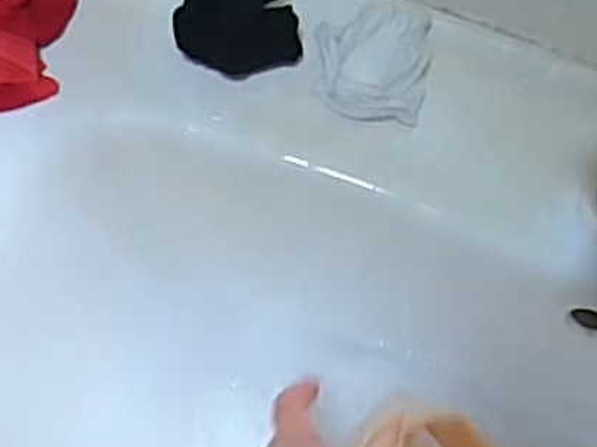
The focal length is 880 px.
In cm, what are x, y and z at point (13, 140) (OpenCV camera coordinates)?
(-18.5, -5.4, 55.5)

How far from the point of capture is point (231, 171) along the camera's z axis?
23.00 inches

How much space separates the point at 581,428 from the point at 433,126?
21.7 centimetres

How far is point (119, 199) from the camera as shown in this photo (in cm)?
56.8

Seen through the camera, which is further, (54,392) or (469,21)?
(469,21)

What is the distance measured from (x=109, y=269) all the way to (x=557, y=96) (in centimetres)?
31.2

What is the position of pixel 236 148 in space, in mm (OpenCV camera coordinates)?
(-42, -50, 584)

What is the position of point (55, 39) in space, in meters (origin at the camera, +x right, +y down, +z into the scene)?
(-0.165, -0.125, 0.581)

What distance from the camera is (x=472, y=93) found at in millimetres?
597

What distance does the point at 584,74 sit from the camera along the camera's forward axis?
0.591 m

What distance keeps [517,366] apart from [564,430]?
0.166ft

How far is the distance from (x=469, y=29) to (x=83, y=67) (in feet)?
0.862

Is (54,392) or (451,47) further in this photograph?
(451,47)

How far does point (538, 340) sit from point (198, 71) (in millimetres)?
283

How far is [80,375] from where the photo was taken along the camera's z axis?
549 mm

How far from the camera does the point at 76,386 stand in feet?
1.794

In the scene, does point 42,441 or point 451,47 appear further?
point 451,47

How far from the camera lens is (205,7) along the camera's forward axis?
0.573 m

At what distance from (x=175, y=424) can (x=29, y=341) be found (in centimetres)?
10.9

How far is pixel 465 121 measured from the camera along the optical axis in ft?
1.948

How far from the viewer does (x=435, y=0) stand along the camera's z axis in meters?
0.609
